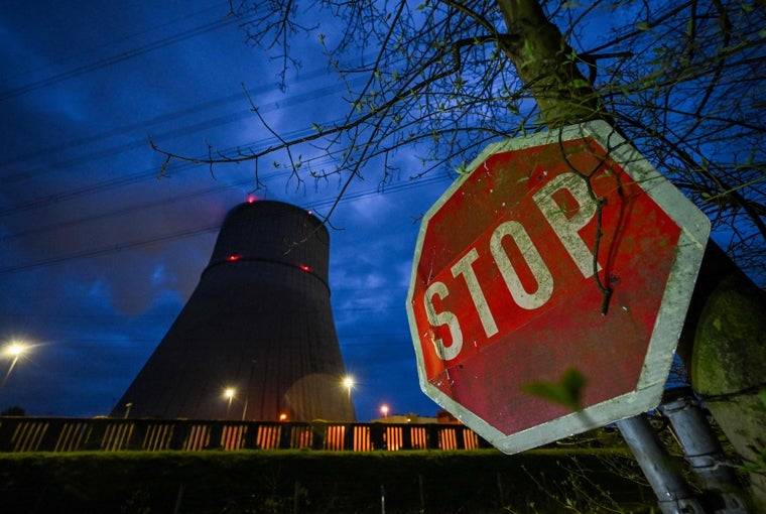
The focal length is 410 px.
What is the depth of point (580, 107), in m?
1.22
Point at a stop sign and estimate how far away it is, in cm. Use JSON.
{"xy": [552, 285], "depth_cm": 111.4}
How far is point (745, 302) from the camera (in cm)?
93.3
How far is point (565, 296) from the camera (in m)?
1.08
